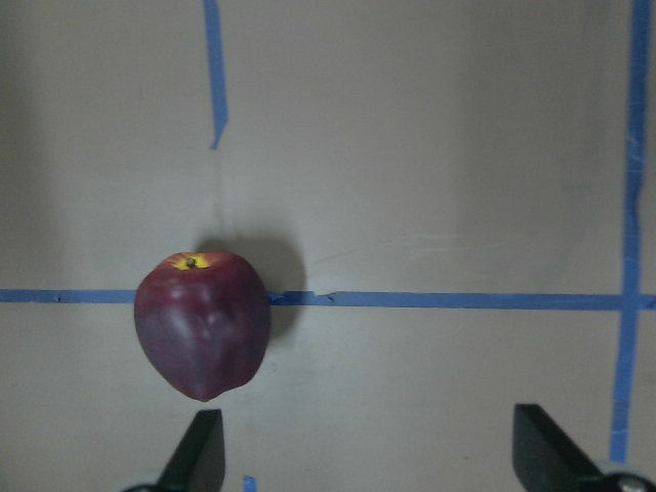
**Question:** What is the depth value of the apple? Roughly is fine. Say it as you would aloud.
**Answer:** Twenty-six centimetres.

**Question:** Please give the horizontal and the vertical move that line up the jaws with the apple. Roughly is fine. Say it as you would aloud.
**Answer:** Left: eight centimetres; up: one centimetre.

